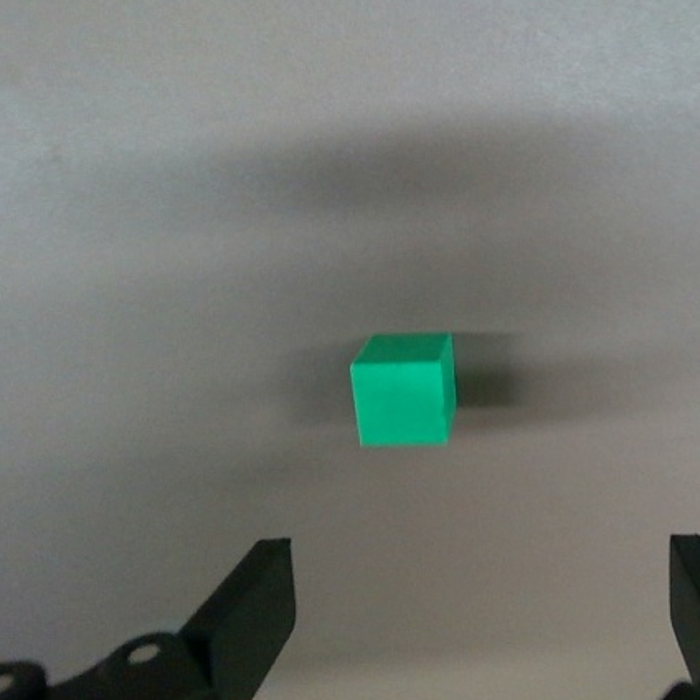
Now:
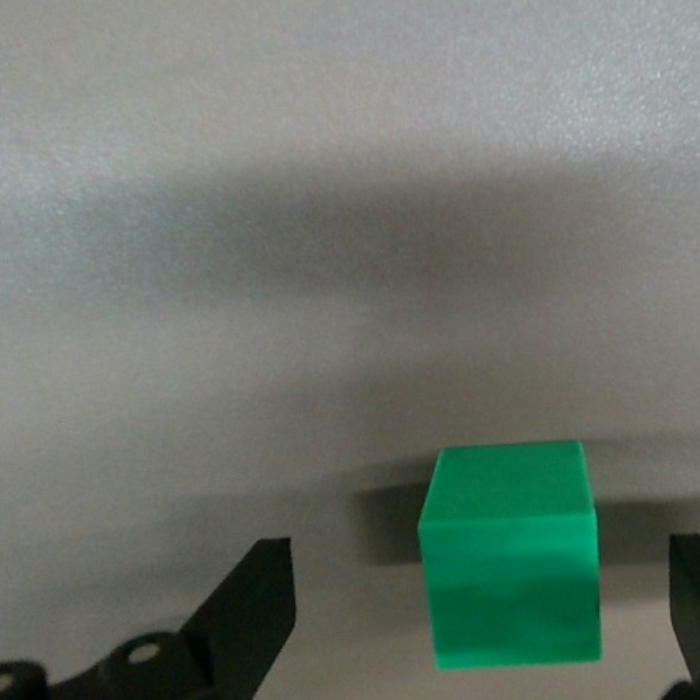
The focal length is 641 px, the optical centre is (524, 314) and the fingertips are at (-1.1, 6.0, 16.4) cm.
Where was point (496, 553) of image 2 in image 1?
[390, 381]
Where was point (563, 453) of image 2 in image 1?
[437, 338]
